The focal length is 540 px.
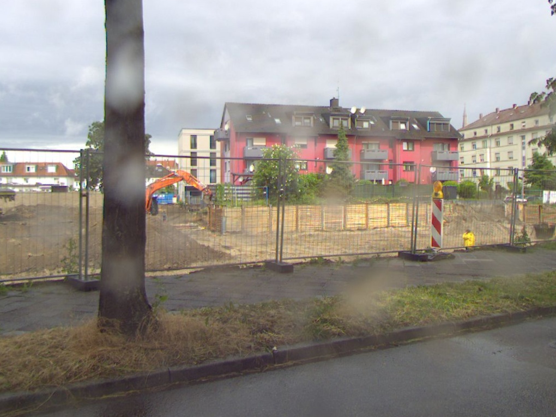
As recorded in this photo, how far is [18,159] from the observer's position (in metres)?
7.43

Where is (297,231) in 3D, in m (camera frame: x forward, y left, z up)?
(44.50, -1.56, -1.80)

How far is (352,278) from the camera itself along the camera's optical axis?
8.52 m

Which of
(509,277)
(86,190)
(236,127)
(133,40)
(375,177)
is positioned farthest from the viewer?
(375,177)

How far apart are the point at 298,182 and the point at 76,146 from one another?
47128 millimetres

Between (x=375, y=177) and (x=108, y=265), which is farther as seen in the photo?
(x=375, y=177)

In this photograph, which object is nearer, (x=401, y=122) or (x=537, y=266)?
(x=537, y=266)

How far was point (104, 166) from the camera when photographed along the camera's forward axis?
477cm

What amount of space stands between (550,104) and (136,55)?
10601mm

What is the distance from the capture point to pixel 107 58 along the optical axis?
475cm

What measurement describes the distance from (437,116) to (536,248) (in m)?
69.7

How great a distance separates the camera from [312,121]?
72.9 meters

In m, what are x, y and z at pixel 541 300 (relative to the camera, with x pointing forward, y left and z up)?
(7.54, -3.57, -1.19)

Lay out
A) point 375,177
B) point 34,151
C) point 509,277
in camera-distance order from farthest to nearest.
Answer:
point 375,177
point 509,277
point 34,151

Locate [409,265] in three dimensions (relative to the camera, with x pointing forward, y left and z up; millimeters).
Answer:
(10207, -2445, -1008)

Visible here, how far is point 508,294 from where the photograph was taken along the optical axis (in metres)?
7.62

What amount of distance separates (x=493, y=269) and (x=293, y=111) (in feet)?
210

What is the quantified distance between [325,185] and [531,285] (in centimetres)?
5022

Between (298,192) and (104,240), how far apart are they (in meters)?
50.0

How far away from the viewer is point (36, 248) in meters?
28.7

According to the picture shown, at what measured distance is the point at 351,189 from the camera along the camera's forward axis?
61.9m

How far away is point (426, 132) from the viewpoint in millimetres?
77552

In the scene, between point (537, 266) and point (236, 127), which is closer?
point (537, 266)
